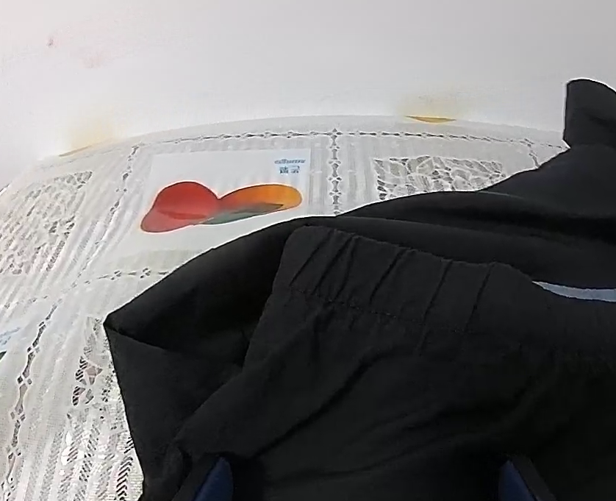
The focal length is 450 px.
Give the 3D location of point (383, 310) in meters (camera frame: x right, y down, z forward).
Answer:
(0.020, 0.016, 0.117)

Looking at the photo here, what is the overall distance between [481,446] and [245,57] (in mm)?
264

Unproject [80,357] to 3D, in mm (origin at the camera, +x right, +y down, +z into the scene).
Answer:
(-91, 38, 159)

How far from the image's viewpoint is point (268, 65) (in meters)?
0.281

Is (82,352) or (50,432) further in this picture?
(82,352)

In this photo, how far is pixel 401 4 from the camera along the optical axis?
250 mm

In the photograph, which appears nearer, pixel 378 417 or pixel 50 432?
pixel 378 417

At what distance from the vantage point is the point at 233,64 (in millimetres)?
280

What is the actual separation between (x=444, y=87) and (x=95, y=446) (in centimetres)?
28.2

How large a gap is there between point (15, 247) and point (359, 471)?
22.9 cm

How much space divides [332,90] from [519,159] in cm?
12.8

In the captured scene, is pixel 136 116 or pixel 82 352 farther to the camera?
pixel 136 116

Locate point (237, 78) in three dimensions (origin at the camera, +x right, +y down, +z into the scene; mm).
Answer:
(-49, -116, 286)

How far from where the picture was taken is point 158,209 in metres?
0.230

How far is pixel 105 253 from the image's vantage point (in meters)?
0.208

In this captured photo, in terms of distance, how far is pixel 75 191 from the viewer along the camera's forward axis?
25.9 centimetres

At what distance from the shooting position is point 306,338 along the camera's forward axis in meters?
0.116

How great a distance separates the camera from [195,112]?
0.989 feet

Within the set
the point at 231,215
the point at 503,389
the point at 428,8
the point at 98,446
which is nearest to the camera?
the point at 503,389

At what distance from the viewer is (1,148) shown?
30.9 cm

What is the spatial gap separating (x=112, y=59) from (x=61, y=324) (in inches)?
7.61

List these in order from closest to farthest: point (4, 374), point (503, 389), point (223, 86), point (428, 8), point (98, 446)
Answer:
point (503, 389), point (98, 446), point (4, 374), point (428, 8), point (223, 86)

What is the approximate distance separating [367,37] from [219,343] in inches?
8.68
